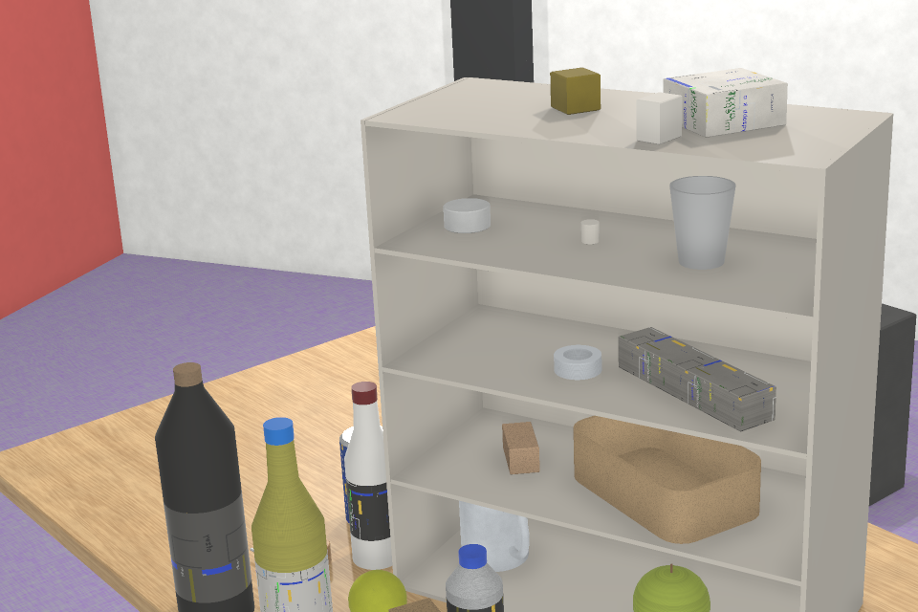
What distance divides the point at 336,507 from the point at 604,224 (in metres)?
0.571

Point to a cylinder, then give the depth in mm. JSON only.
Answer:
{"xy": [467, 215], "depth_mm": 1607}

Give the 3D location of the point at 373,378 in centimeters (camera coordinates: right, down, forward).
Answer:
(-13.5, 11.4, 231.7)

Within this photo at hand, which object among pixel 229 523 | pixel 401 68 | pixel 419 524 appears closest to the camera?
pixel 229 523

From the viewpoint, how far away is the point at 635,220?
5.350 ft

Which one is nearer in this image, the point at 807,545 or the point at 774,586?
the point at 807,545

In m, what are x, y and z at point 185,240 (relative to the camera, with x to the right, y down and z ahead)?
(-1.004, -0.240, 5.361)

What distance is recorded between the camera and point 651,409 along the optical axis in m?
1.501

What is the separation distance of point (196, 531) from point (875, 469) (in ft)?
7.314

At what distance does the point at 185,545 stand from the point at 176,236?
3.845 metres

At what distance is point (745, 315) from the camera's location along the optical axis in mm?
1618

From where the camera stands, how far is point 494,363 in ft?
5.344

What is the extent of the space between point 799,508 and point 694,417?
0.641 feet

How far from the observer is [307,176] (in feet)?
16.571

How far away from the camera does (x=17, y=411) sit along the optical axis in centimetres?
420.9

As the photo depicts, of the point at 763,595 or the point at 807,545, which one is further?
the point at 763,595

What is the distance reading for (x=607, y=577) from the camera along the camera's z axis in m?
1.731

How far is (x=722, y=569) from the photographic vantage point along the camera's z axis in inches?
68.31
